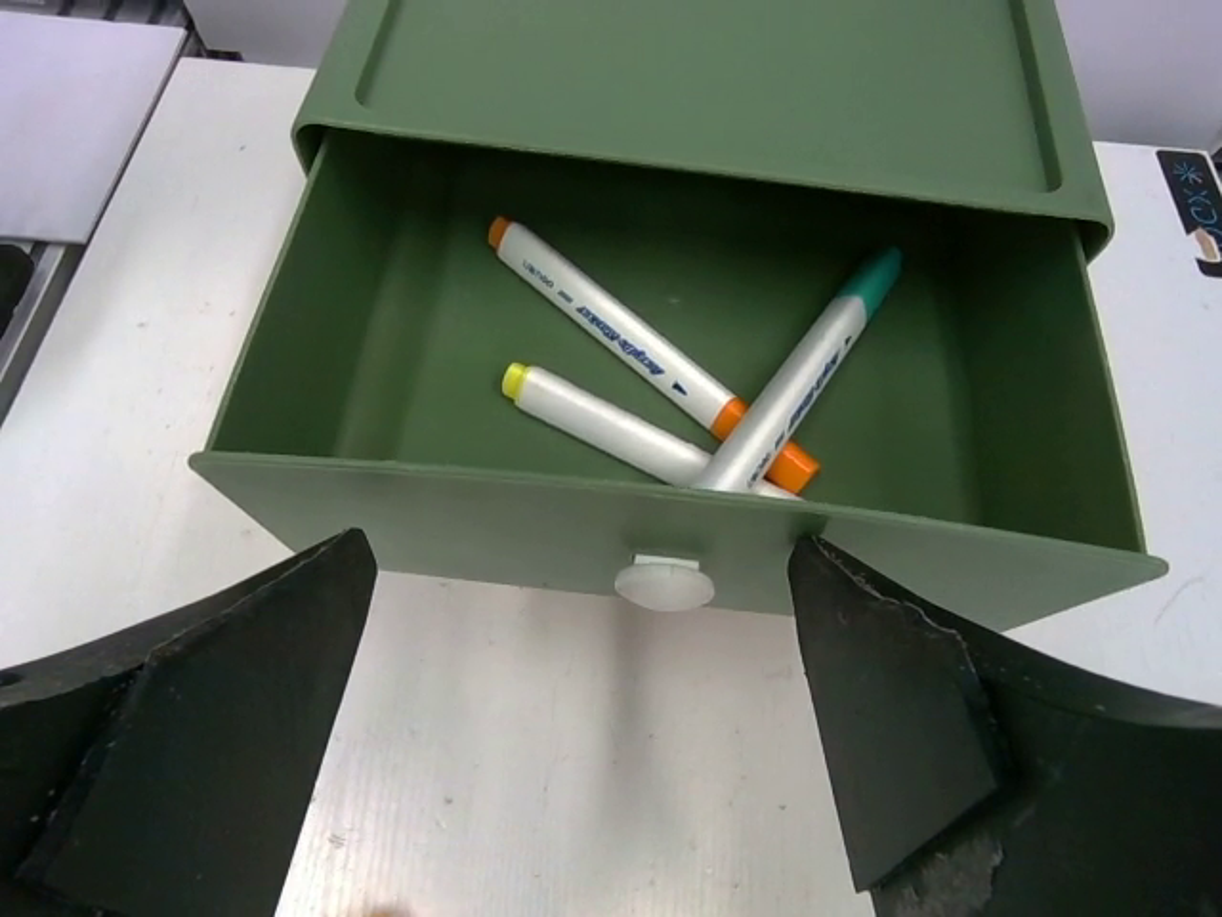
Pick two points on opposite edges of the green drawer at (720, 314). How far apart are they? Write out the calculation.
Real size ≈ 18.7 cm
Endpoints: (260, 314), (1093, 314)
Apparent size = 1093 - 260 = 833 px
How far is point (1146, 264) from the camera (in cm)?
45.8
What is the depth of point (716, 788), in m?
0.313
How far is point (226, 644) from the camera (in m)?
0.095
